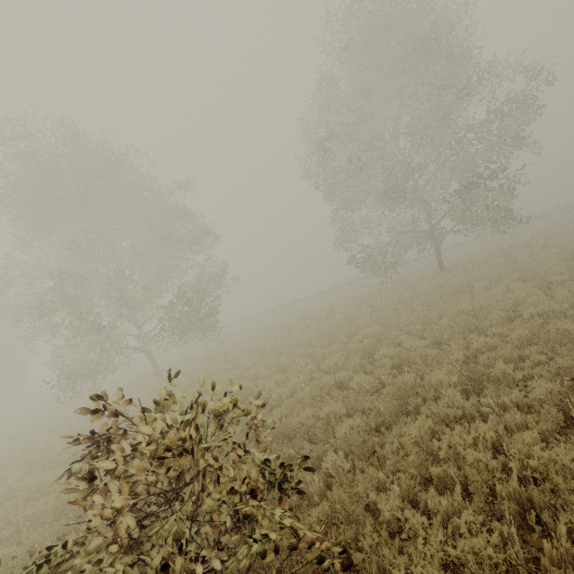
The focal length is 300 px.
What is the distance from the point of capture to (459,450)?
178 inches

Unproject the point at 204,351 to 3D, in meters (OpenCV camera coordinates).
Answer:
(-6.70, 5.29, 23.97)

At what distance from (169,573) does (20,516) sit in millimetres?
8039

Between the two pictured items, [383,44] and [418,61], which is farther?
[383,44]

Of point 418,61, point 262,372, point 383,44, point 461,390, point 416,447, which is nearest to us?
point 416,447

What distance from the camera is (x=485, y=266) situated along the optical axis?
17890 mm

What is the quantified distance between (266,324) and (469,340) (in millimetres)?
21099

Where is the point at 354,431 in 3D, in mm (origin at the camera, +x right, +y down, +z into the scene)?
(1392, 2989, 6126)

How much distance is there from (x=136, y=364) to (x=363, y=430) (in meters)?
33.0

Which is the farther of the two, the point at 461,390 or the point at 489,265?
the point at 489,265

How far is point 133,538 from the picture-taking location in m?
2.77

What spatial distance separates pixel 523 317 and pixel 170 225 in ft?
65.4

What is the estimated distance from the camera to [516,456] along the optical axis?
4.26 m

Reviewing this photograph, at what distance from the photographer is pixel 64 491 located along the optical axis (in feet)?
8.33

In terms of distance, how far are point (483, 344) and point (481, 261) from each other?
1352 centimetres

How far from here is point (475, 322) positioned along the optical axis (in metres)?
9.40

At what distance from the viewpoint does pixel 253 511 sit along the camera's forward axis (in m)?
2.53

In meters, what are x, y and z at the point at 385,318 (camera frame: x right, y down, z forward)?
(4.75, 1.54, 14.43)

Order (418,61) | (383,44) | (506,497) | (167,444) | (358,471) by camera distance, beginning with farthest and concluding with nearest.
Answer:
1. (383,44)
2. (418,61)
3. (358,471)
4. (506,497)
5. (167,444)

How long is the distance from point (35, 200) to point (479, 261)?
2626cm

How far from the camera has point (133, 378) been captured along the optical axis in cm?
2238
